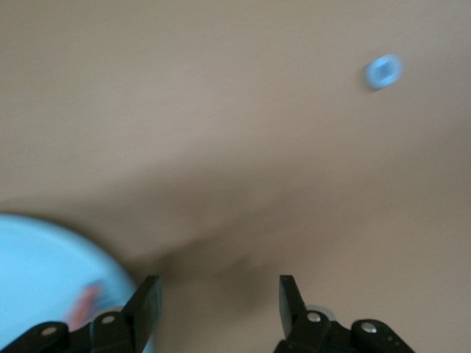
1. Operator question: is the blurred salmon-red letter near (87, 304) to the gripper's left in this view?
yes
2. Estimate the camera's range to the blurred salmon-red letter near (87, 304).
200 mm
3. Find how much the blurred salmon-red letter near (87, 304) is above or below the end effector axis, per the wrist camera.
down 29 mm
